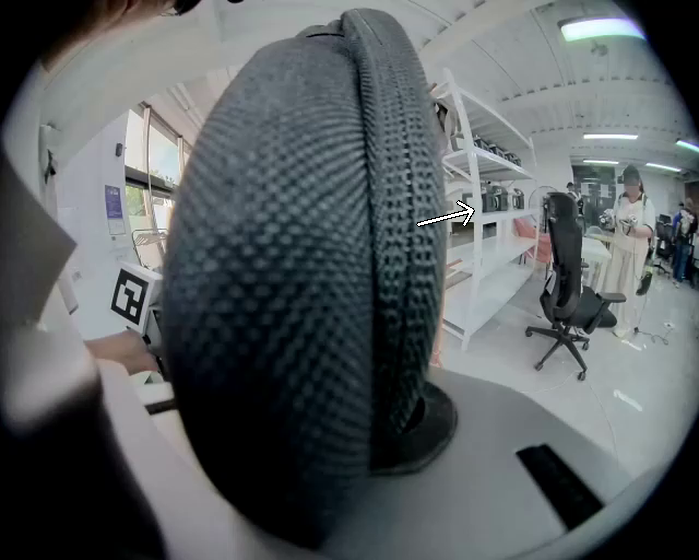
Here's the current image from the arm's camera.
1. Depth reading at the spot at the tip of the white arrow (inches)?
40.4 inches
